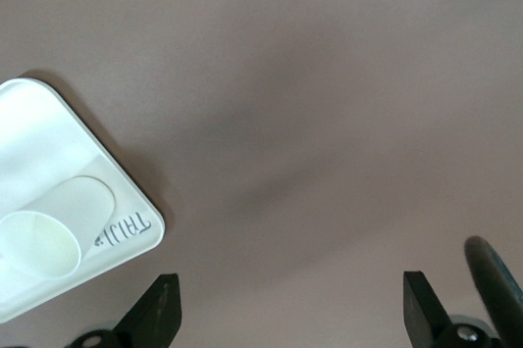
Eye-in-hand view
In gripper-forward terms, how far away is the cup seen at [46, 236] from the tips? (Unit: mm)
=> ~197 millimeters
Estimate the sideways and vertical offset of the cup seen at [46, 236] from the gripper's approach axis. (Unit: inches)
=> left by 9.8 inches and down by 2.2 inches
